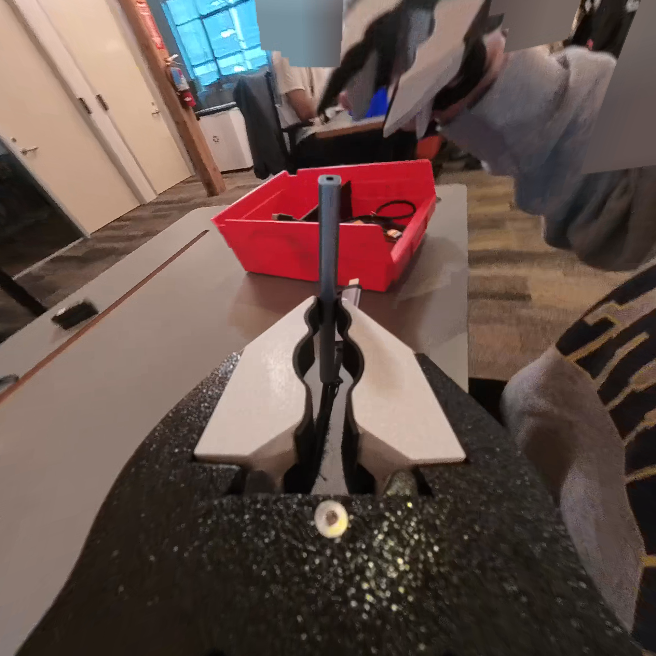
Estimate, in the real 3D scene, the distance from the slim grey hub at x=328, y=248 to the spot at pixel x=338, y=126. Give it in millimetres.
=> 1811 mm
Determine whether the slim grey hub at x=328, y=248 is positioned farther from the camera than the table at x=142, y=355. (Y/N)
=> N
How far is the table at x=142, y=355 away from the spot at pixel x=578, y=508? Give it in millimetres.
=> 490 mm
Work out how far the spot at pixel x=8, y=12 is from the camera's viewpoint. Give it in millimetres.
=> 2644 mm
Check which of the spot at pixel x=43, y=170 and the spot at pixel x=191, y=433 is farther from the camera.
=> the spot at pixel x=43, y=170
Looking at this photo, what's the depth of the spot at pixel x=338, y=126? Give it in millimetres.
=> 1554 mm
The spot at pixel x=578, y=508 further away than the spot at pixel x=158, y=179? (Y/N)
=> N
